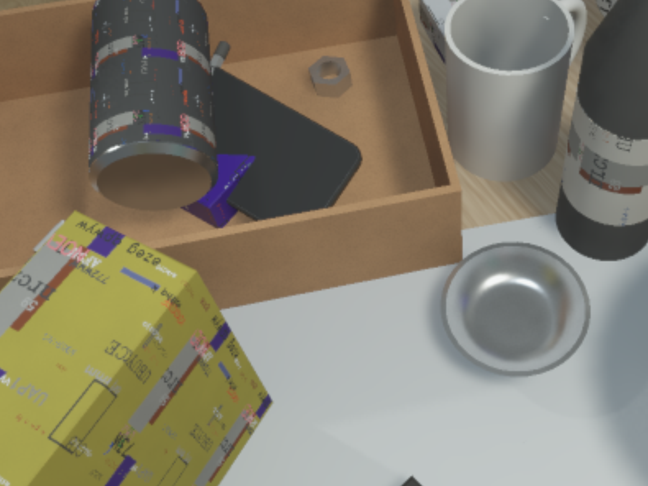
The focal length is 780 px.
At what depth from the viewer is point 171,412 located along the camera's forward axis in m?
0.345

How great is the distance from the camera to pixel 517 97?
0.423 metres

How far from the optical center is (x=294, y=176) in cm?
48.4

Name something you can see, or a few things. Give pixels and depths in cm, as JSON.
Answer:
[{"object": "can", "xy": [151, 97], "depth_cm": 42.7}, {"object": "nut", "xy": [330, 69], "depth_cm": 55.1}]

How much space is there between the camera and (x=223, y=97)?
19.99 inches

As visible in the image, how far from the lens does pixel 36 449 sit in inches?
11.30
